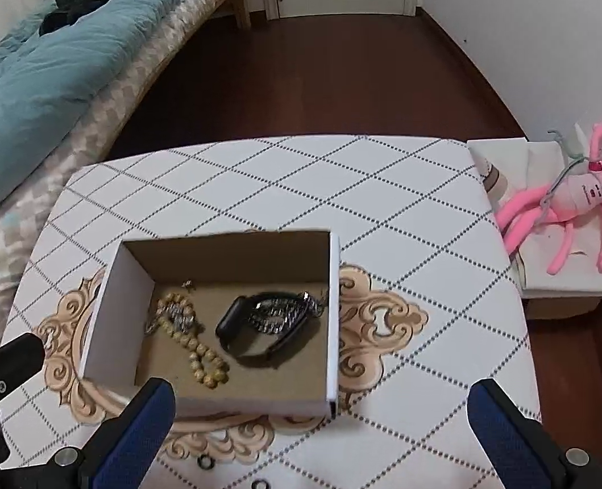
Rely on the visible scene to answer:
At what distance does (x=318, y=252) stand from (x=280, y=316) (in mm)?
63

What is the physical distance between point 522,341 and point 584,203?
528 mm

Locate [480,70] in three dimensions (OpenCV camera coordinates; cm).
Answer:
(72.5, -74.9, 119.8)

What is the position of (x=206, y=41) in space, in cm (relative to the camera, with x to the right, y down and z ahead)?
(-57.0, -121.1, 177.6)

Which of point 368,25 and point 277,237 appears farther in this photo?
point 368,25

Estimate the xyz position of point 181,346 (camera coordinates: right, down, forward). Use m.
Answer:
(-0.102, 0.084, 0.277)

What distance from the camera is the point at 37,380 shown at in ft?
0.877

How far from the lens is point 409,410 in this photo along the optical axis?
9.07 inches

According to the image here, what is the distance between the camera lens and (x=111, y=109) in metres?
0.588

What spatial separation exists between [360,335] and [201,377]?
131mm

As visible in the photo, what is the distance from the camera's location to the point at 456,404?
227 mm

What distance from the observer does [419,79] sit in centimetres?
131.0

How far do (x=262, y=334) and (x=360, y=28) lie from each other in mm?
1944

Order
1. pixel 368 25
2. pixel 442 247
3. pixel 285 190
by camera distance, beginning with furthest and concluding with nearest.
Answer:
pixel 368 25 → pixel 285 190 → pixel 442 247

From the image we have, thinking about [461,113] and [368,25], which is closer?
[461,113]

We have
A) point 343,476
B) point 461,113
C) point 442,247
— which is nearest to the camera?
point 343,476

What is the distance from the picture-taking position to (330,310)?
0.209 metres

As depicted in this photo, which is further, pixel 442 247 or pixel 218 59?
pixel 218 59

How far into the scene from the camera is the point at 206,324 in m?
0.286

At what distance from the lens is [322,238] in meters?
0.250

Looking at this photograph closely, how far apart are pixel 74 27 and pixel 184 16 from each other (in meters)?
0.461

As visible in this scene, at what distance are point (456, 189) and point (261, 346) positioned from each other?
0.838ft

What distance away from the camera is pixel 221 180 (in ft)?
1.277
